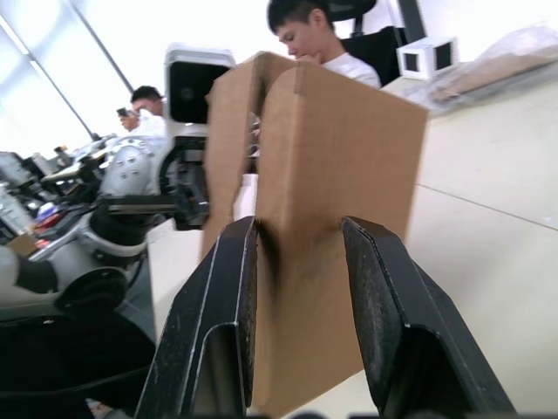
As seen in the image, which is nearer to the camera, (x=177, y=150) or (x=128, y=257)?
(x=177, y=150)

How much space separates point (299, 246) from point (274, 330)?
27mm

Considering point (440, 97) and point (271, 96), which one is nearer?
point (271, 96)

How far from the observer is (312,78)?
93mm

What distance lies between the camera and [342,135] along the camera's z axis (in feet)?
0.339

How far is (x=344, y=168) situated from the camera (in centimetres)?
10.6

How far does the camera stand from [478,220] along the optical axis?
34.7 centimetres

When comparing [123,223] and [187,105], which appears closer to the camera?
[187,105]

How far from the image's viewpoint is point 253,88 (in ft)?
0.356

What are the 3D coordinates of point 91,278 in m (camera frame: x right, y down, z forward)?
(-0.175, 0.072, 0.325)

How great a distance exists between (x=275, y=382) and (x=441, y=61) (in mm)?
780

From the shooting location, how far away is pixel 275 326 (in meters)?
0.101

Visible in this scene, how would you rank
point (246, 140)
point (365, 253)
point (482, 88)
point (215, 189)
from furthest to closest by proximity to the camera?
point (482, 88), point (215, 189), point (246, 140), point (365, 253)

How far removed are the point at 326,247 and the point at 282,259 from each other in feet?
0.056

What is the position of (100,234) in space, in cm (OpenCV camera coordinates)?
(-16.4, 2.9, 32.0)

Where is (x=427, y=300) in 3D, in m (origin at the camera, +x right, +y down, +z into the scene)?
(0.028, 0.018, 0.061)

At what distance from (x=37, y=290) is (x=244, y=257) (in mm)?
317

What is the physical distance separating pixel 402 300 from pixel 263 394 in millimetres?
66

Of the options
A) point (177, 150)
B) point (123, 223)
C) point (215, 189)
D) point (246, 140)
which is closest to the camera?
point (246, 140)

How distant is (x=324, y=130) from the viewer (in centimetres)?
9.9

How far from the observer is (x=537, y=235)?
299mm

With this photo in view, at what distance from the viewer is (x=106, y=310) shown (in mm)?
349
